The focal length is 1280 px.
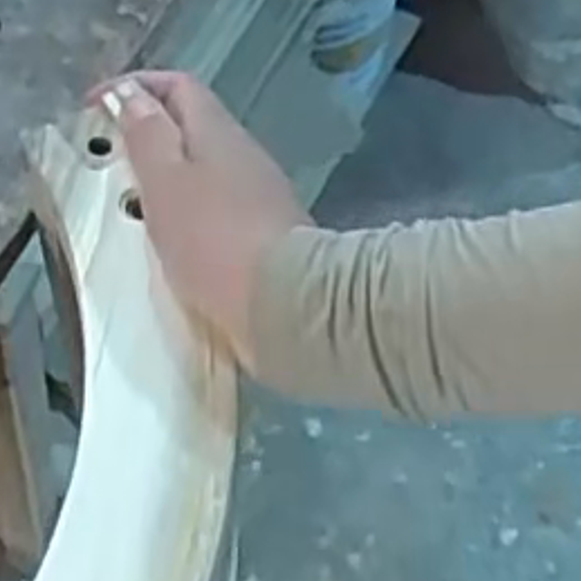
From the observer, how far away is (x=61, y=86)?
52.3 centimetres

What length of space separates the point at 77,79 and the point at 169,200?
138mm

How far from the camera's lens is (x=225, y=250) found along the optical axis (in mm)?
394

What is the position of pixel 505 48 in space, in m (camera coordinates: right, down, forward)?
(0.264, -0.300, 1.598)

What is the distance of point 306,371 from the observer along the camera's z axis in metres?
0.395

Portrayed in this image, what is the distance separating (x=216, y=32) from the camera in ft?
3.190

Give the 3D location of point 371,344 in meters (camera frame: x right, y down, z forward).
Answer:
(0.023, 0.015, 0.383)

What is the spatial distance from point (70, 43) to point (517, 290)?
252 millimetres

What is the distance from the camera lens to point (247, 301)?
393 mm

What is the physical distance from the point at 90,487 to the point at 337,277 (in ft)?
0.324

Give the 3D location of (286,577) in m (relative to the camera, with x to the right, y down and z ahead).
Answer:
(-0.007, 0.272, 1.274)

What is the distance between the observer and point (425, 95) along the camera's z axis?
162.8 centimetres

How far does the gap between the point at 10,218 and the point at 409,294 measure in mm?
188

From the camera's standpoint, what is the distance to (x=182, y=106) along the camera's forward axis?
46.2 cm

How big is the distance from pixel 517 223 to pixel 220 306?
93 mm

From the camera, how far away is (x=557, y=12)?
4.868 ft

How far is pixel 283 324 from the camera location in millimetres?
391
